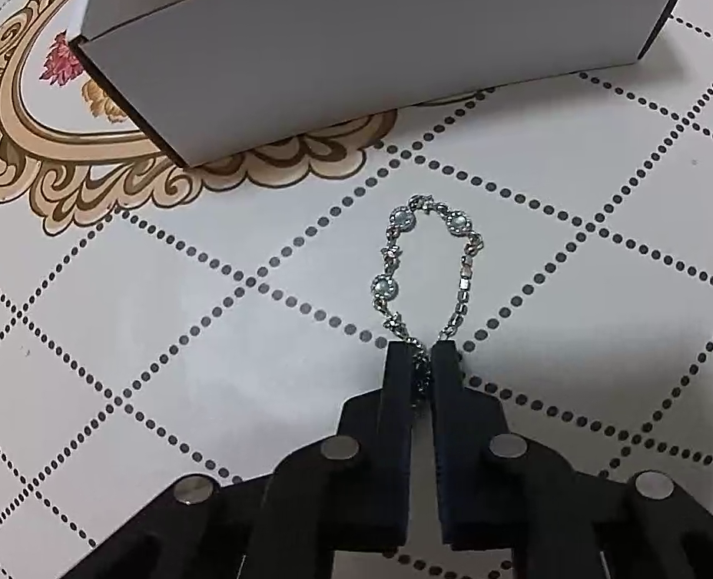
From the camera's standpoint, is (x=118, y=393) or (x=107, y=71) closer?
(x=107, y=71)

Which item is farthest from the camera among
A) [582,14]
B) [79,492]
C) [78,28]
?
[79,492]

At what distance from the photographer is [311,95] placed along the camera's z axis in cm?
13.5

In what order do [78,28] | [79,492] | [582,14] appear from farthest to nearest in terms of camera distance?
[79,492], [582,14], [78,28]

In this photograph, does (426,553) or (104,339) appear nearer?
(426,553)

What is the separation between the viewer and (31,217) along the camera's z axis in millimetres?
166

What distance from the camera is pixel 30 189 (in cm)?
17.0

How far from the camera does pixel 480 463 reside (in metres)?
0.08

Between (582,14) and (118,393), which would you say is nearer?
(582,14)

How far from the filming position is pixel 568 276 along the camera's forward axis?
0.13m

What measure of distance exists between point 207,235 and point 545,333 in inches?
4.39

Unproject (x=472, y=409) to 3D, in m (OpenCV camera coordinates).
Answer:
(0.024, 0.026, 0.097)

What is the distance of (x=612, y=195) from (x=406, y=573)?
0.445ft

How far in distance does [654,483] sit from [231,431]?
0.376 feet

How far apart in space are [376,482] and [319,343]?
64 mm

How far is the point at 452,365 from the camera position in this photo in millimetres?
114

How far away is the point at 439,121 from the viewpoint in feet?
0.49

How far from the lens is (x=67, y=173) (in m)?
0.17

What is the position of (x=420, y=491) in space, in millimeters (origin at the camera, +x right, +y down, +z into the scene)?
(17, 59, 127)

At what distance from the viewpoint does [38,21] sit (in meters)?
0.20

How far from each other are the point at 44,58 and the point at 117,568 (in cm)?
24.5

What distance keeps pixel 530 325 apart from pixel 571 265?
0.076ft

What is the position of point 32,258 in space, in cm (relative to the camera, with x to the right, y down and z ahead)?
(-13.5, -0.8, 16.2)
